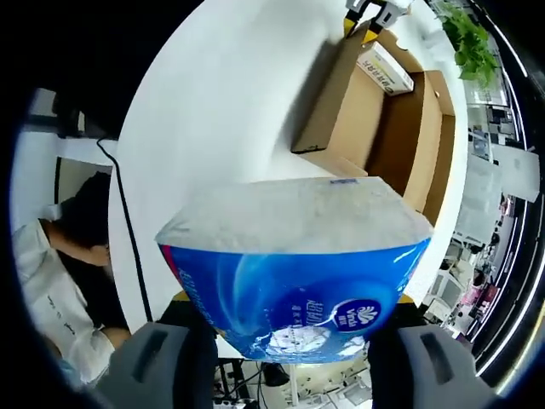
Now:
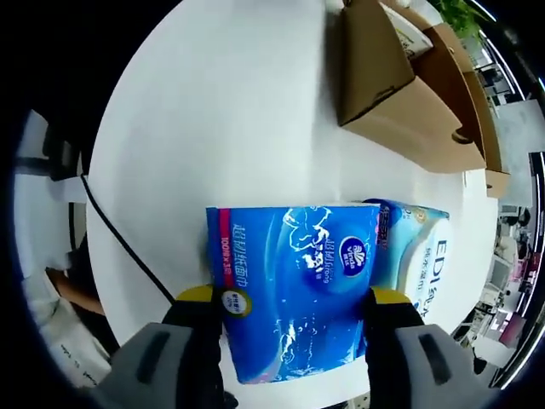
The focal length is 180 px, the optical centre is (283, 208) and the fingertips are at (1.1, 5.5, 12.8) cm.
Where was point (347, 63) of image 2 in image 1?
[317, 99]
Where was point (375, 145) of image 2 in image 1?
[322, 170]
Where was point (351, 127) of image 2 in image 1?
[300, 156]
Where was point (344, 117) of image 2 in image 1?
[295, 146]
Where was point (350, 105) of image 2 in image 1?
[300, 139]
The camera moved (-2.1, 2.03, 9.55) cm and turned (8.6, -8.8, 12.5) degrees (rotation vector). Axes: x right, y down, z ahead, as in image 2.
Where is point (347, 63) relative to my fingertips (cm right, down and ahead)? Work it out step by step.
Same point in image 1: (317, 99)
Lens distortion: too large to triangulate
Depth by eye ≈ 14.3 cm
Right of the camera ≈ 7.1 cm
Down from the camera ≈ -16.2 cm
Offset = (right, down, depth) - fingertips = (7.1, -16.2, 14.3) - (1.1, 5.5, 12.8) = (6.0, -21.7, 1.5) cm
Between the fingers? no
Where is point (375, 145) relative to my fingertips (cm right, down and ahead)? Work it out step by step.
Same point in image 1: (322, 170)
Lens distortion: too large to triangulate
Depth by eye ≈ 16.0 cm
Right of the camera ≈ 9.4 cm
Down from the camera ≈ -6.5 cm
Offset = (right, down, depth) - fingertips = (9.4, -6.5, 16.0) - (1.1, 5.5, 12.8) = (8.3, -12.0, 3.2) cm
Between the fingers? no
